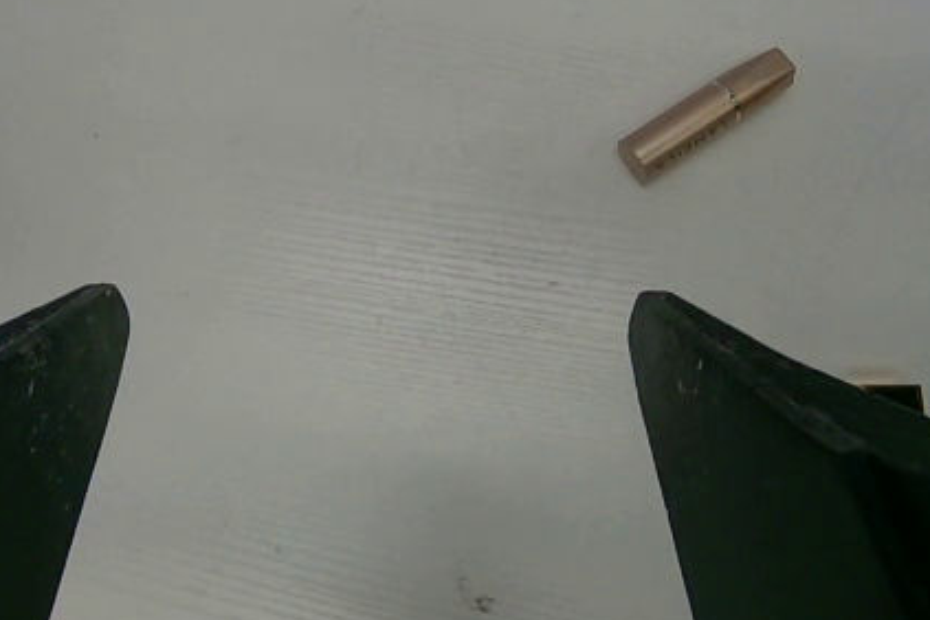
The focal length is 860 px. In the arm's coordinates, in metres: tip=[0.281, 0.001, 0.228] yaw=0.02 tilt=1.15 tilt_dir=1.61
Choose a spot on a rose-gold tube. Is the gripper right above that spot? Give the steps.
Rose-gold tube: at (709, 111)
Spot straight below the gripper: (424, 384)
Gap right in the picture: about 0.120 m
Gap up in the picture: about 0.110 m
Picture right, in the arm's axes = (cos(yaw), sin(yaw)) = (cos(0.02), sin(0.02)) = (1.000, 0.020)
Picture up, in the arm's axes = (-sin(yaw), cos(yaw)) = (-0.020, 1.000)
Move = gap right * picture right + gap up * picture up = 0.120 * (1.000, 0.020) + 0.110 * (-0.020, 1.000) = (0.118, 0.112) m
Target = tip + move = (0.281, 0.001) + (0.118, 0.112) = (0.399, 0.113) m
Length of the move = sqrt(0.118^2 + 0.112^2) = 0.163 m
Lined up (within 0.02 m)? 0.163 >= 0.02, so no
